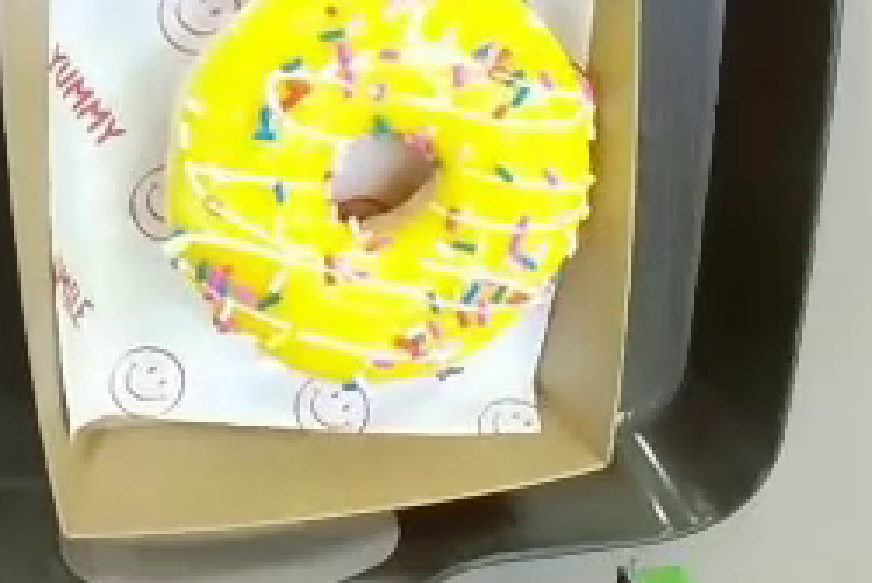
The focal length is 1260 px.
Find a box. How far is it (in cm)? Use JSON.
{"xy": [151, 476], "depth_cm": 28.6}
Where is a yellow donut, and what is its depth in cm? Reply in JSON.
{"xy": [374, 40], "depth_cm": 25.5}
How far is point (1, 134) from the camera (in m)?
0.28
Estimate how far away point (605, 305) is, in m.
0.29
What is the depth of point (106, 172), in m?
0.28
